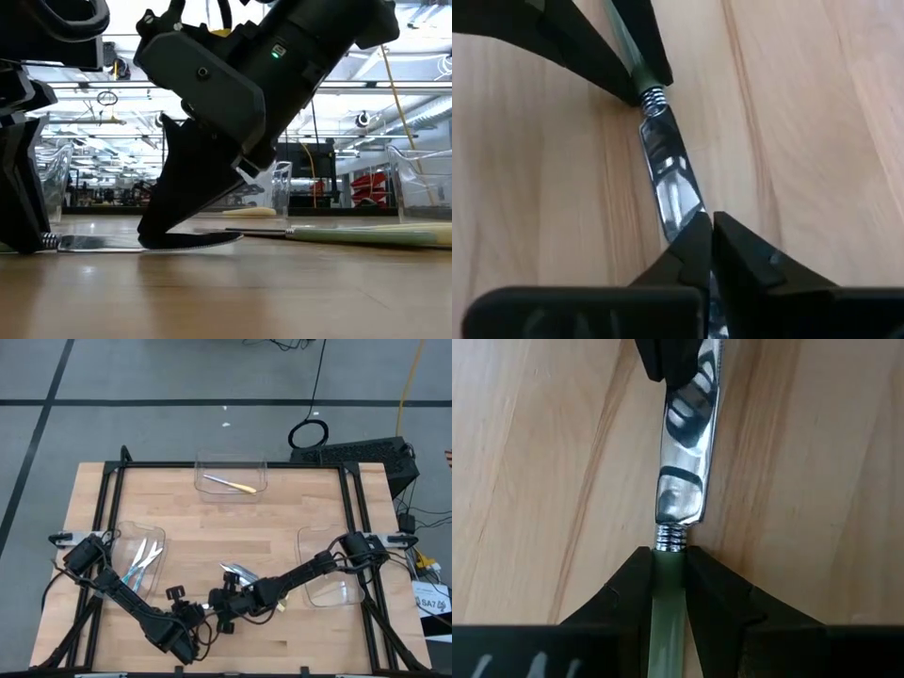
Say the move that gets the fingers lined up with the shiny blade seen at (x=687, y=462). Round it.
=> Right: 1 centimetre, up: 4 centimetres.
